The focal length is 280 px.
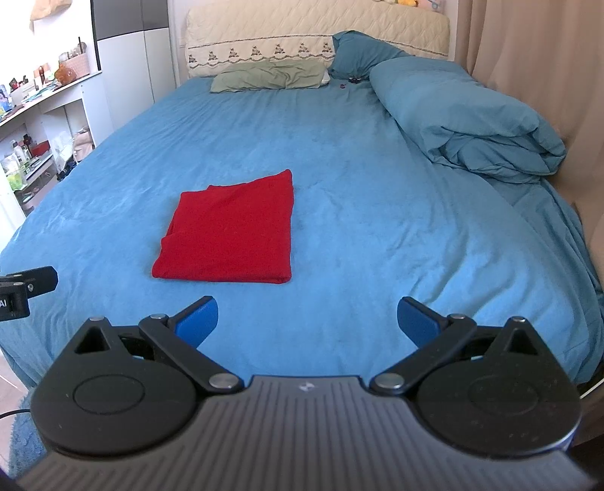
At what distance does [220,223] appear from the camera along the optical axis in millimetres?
548

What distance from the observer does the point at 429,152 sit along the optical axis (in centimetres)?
73.1

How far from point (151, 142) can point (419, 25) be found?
5.696 ft

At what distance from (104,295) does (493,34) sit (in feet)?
5.436

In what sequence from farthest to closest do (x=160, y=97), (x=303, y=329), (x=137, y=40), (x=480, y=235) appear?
(x=160, y=97), (x=137, y=40), (x=480, y=235), (x=303, y=329)

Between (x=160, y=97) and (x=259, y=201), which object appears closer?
(x=259, y=201)

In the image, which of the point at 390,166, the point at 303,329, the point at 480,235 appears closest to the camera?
the point at 303,329

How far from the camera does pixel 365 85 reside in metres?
1.428

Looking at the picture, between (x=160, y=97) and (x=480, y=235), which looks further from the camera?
(x=160, y=97)

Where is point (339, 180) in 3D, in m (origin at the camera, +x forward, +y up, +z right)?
(0.711, 0.147, 0.084)

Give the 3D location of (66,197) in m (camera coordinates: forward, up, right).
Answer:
(0.661, 0.131, -0.783)

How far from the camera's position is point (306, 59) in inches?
61.05

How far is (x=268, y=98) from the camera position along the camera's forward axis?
1295 millimetres

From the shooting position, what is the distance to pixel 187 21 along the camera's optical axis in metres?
1.420

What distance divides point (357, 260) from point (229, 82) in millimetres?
1390

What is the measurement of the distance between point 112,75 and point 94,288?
51.96 inches

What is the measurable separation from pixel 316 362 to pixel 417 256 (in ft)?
0.926

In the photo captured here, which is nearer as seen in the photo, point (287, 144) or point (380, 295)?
point (380, 295)

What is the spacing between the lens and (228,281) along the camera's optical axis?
457 millimetres

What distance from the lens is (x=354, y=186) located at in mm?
689

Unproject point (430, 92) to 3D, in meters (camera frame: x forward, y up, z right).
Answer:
(0.742, 0.457, 0.392)

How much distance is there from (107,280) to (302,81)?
1400 mm

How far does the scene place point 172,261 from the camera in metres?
0.478
